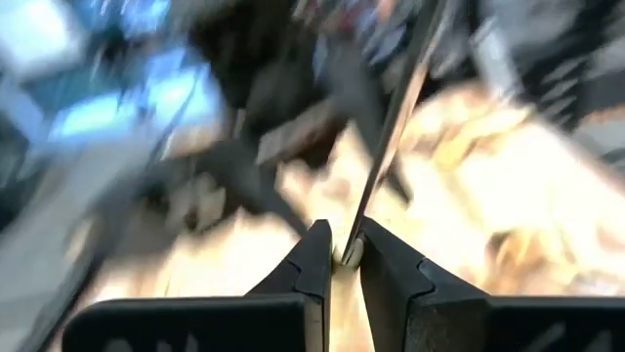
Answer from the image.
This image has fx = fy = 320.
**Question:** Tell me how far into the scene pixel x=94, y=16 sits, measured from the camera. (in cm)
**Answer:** Pixel x=94, y=16 appears at a camera distance of 302.8 cm.

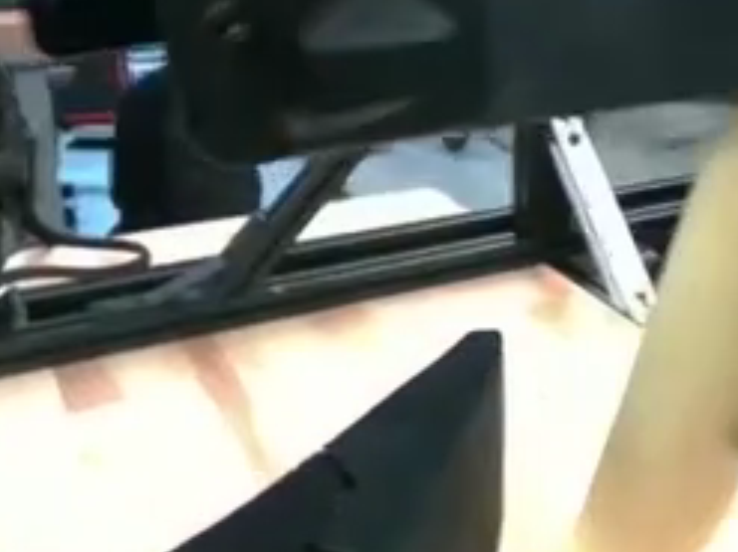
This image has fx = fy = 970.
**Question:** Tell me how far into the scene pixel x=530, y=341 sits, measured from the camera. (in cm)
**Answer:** Pixel x=530, y=341 appears at a camera distance of 57.1 cm.

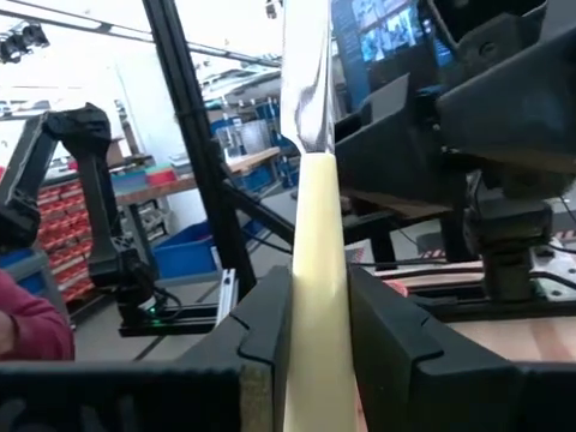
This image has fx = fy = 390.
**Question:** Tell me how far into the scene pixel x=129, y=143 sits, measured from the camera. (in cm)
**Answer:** Pixel x=129, y=143 appears at a camera distance of 412.9 cm.

